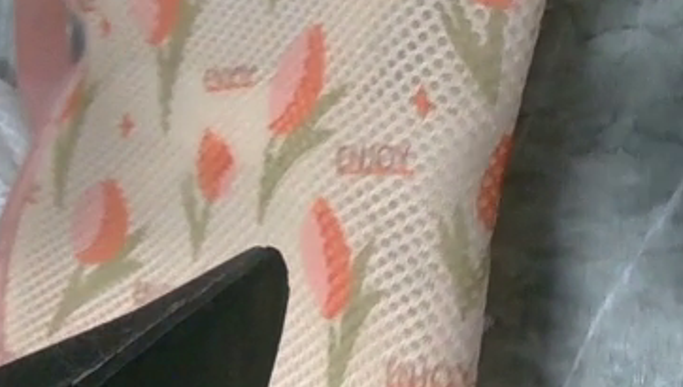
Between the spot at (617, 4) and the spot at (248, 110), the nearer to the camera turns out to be the spot at (617, 4).
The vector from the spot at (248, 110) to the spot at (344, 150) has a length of 4.4 centimeters.
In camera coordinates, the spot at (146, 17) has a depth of 25.7 centimeters.
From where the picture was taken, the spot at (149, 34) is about 25.8 centimeters away.
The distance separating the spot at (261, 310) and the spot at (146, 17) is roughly 14.2 centimeters.
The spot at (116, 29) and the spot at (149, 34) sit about 1.5 centimeters from each other.
